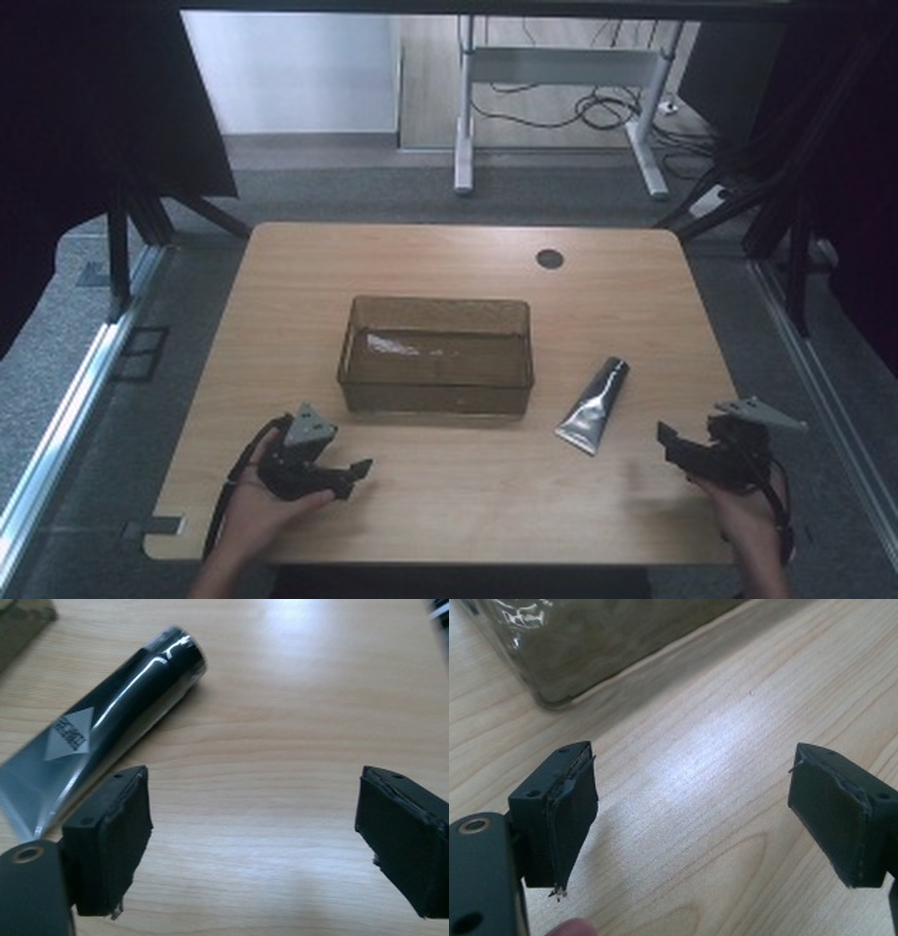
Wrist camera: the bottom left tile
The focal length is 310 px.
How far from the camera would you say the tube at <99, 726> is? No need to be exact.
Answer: 17 cm
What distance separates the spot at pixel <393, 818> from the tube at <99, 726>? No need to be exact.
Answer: 15 cm
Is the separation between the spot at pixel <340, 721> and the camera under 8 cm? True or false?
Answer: false
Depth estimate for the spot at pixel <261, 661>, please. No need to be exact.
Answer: 22 cm
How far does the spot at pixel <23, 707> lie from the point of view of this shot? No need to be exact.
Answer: 21 cm
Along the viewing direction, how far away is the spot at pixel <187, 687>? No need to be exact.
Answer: 19 cm
